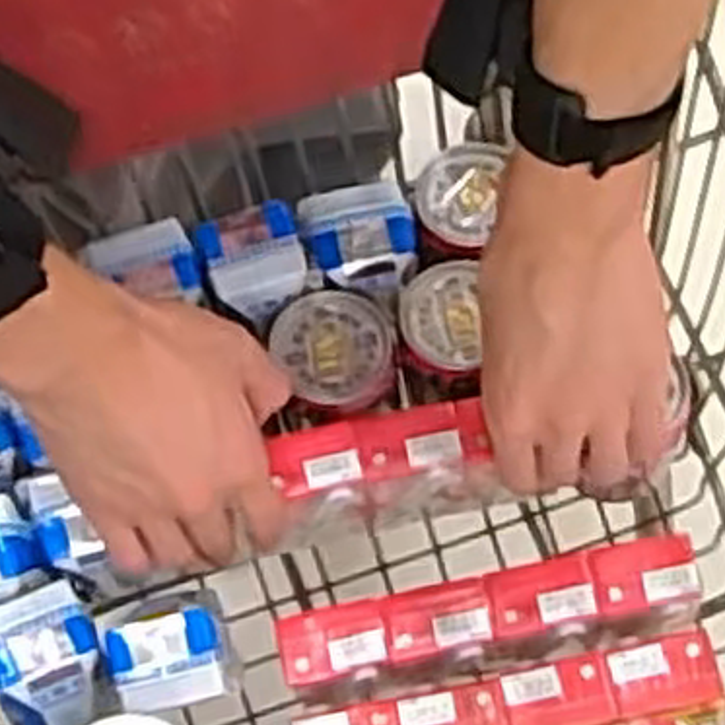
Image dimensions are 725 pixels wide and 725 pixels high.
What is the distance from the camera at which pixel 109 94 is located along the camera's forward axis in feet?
2.042

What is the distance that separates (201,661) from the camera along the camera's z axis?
62.1cm

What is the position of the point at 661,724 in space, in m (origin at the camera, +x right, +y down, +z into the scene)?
(0.139, 0.168, 0.626)

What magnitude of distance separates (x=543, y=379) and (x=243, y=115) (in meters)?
0.198

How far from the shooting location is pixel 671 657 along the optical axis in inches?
24.41

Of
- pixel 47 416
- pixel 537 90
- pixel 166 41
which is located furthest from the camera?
pixel 166 41

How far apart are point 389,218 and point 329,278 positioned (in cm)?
4.2

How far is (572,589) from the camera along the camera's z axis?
2.085ft

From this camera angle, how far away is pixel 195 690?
625mm

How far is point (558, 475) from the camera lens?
0.626m

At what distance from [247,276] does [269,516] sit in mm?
123

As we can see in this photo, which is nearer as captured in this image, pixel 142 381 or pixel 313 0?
pixel 142 381

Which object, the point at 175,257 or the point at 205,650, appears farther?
the point at 175,257

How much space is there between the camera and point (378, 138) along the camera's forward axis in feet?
3.893

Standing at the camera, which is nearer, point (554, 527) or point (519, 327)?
point (519, 327)

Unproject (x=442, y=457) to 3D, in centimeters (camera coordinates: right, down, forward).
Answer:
(3.8, 4.5, 65.7)

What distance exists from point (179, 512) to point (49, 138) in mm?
163

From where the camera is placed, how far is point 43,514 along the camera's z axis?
641mm

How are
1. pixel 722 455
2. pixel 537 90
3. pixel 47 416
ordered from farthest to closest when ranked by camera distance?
pixel 722 455 → pixel 47 416 → pixel 537 90

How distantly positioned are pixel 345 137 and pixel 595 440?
621 millimetres

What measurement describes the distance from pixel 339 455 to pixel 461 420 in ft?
0.203

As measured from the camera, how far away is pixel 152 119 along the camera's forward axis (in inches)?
25.40

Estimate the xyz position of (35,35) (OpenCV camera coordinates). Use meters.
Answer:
(-0.130, -0.130, 0.584)
